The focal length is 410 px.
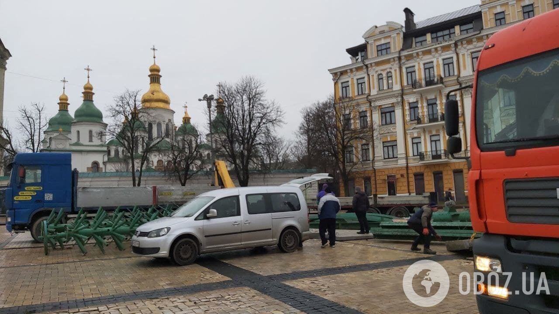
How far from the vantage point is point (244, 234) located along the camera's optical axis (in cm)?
1065

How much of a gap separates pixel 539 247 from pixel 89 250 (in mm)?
12606

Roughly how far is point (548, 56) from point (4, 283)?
1000 centimetres

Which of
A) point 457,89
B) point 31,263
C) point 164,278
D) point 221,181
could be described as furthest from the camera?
point 221,181

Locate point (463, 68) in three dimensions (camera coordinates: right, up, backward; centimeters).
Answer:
(1725, 831, -3847)

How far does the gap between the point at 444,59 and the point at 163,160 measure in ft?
120

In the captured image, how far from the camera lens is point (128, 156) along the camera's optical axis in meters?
50.7

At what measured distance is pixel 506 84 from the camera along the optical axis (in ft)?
15.0

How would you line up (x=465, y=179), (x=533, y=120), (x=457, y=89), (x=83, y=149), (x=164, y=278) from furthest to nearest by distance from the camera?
(x=83, y=149) → (x=465, y=179) → (x=164, y=278) → (x=457, y=89) → (x=533, y=120)

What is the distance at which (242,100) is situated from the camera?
4219 cm

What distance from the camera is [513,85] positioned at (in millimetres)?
4488

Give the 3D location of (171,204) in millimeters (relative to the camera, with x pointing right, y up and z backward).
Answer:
(-5290, -2350, -20125)

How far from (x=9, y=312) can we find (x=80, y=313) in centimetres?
120

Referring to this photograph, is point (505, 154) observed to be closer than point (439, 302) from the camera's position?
Yes

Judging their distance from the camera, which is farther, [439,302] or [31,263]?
[31,263]

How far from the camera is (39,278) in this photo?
28.5 feet

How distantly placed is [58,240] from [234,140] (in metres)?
29.9

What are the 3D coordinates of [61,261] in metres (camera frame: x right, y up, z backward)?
(-5.83, -2.81, -10.94)

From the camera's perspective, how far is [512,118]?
437 centimetres

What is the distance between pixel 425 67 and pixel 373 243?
3190cm

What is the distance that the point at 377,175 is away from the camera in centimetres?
4212

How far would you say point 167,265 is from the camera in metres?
9.94
